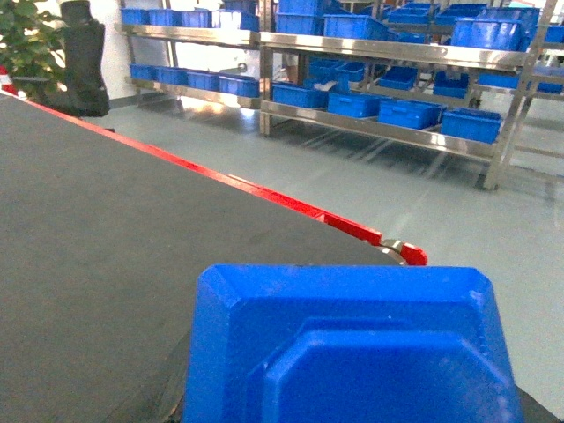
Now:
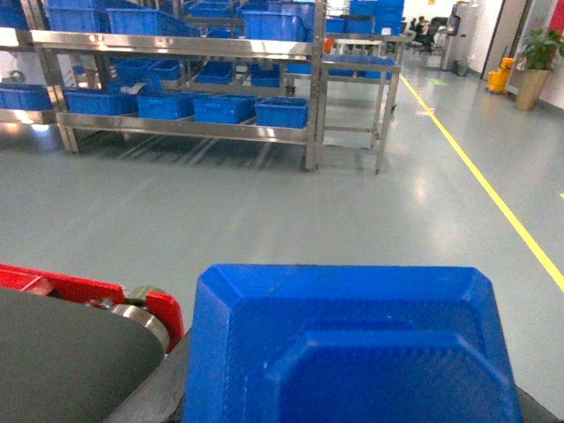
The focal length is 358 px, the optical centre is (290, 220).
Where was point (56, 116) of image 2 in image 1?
[261, 103]
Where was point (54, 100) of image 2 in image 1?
[262, 89]
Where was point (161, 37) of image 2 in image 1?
[366, 41]
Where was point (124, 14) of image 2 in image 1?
[338, 19]
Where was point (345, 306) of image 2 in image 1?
on the gripper
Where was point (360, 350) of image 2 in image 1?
on the gripper
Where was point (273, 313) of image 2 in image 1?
on the gripper
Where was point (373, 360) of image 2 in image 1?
on the gripper
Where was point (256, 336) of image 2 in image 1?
on the gripper
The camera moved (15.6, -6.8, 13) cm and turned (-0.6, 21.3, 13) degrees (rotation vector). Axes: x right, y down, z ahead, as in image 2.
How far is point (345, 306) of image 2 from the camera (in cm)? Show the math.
In image 1: it moves with the camera, so can't triangulate
Estimated depth ≈ 6.6 cm
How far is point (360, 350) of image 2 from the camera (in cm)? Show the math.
In image 1: it moves with the camera, so can't triangulate
Estimated depth ≈ 5.8 cm
